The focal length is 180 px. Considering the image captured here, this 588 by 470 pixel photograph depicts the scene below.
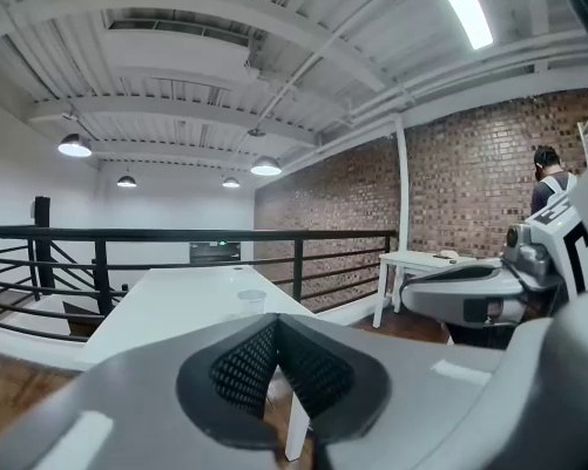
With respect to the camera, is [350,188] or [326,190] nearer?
[350,188]

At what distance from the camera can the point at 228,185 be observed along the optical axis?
4846mm

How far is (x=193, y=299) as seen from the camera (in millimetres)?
561

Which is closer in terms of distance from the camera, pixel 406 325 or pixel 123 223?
pixel 406 325

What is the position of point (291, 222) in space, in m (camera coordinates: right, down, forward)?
(-0.057, -0.329, 4.504)

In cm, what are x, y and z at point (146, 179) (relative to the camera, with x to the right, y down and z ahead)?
(-459.2, -170.3, 429.5)

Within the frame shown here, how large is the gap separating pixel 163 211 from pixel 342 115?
216.15 inches

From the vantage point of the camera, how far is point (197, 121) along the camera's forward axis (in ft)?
7.597

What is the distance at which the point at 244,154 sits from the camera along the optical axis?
463.7 cm

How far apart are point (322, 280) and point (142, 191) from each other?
18.904 feet

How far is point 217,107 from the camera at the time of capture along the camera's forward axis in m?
2.373

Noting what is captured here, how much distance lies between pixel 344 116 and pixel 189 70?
225.4 cm

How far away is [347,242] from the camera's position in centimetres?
306.9

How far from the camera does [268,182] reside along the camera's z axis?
18.293 ft

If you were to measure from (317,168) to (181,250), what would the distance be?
4.722 meters

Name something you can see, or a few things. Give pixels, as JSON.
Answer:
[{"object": "cup", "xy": [250, 301]}]

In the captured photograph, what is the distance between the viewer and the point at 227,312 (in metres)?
0.510

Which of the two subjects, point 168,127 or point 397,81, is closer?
point 397,81
